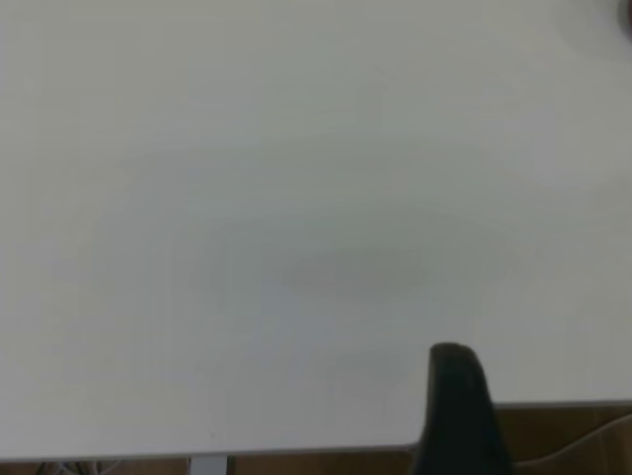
Can you measure pixel <195, 389> to pixel <196, 445> in centimeters?
3.6 cm.
Which is the more distant of pixel <196, 445> and pixel <398, 106>?
Pixel <398, 106>.
Pixel <195, 389> is how far from the camera in centimeters?
48.0 cm.
Can you tell how far pixel <259, 263> is from the camera in centimeters?
51.3 cm.
